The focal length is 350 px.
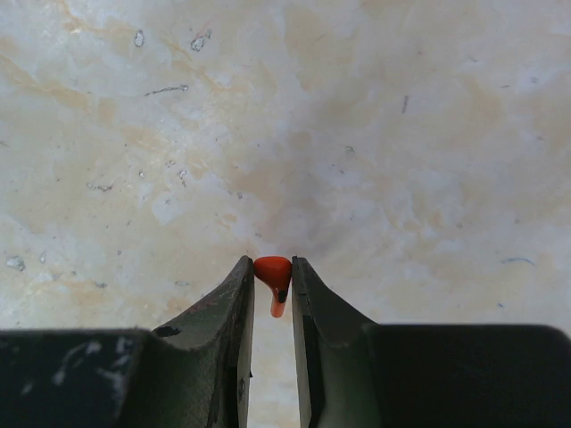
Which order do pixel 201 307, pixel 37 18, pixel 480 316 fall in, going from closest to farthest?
pixel 201 307, pixel 37 18, pixel 480 316

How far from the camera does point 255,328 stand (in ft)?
0.635

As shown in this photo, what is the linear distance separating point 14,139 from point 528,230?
250 millimetres

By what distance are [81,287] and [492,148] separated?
0.216 m

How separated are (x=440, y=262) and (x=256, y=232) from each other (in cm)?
9.6

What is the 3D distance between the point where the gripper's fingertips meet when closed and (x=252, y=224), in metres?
0.031

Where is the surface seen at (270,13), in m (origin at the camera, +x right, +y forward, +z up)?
(-0.006, 0.140, 0.082)

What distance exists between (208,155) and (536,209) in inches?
6.36

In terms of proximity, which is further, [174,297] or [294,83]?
[174,297]

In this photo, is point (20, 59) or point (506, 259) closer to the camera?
point (20, 59)

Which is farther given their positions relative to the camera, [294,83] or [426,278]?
[426,278]

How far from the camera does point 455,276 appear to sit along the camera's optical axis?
0.601 feet

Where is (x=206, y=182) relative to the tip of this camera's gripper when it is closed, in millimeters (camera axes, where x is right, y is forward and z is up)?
(-33, 15, 36)

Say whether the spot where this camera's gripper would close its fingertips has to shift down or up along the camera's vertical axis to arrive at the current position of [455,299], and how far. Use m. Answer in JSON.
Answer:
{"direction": "down", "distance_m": 0.024}

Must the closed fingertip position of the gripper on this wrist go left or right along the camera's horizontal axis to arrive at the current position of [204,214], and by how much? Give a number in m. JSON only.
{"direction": "left", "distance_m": 0.035}

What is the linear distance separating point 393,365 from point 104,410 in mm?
26

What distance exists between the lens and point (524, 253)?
17.9 cm

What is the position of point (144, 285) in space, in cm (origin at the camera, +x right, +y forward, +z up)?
(-7.4, 18.3, -3.6)

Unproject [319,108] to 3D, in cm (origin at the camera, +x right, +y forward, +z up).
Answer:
(1.5, 15.3, 4.8)

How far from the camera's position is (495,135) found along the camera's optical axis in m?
0.158

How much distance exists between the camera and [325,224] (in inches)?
6.78

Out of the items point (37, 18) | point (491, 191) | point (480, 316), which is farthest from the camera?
point (480, 316)

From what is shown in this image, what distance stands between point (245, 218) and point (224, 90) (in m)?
0.060

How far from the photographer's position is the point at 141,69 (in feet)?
0.483

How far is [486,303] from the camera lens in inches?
7.45

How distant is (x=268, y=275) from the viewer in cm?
14.2

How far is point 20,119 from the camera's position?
15.3 centimetres
